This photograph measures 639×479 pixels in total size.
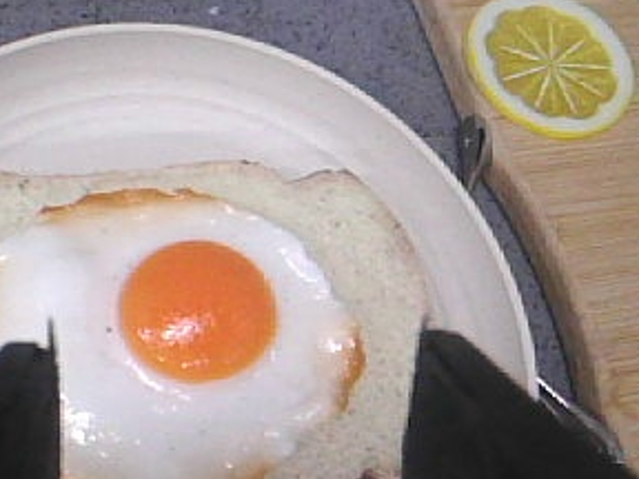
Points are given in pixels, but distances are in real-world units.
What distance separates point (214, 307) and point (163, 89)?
0.266ft

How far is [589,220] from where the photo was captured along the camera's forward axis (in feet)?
1.133

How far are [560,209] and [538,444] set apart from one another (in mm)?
256

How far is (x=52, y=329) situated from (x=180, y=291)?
0.114 ft

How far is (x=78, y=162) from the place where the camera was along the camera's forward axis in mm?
322

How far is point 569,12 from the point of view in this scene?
0.379 metres

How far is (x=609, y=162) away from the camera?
357 mm

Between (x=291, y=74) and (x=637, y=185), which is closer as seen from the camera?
(x=291, y=74)

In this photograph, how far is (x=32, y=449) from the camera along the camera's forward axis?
0.345 feet

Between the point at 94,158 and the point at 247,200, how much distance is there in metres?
0.052

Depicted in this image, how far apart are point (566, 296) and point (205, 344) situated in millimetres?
116

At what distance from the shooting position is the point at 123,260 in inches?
11.32

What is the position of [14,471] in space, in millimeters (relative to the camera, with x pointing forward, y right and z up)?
(99, -28, -21)

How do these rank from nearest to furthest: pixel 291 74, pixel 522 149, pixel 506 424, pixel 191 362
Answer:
pixel 506 424 < pixel 191 362 < pixel 291 74 < pixel 522 149

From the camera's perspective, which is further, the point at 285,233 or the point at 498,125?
the point at 498,125

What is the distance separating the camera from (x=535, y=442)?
96mm

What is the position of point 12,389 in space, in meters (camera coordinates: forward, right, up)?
(0.102, -0.029, -0.014)

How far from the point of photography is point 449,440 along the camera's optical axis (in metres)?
0.107

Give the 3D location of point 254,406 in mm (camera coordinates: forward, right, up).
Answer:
(281, -17, -43)

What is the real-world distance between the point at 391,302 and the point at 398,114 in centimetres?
8.1

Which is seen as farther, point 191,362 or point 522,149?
point 522,149

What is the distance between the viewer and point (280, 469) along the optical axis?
280 mm

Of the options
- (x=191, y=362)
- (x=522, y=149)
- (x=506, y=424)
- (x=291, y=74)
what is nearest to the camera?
(x=506, y=424)
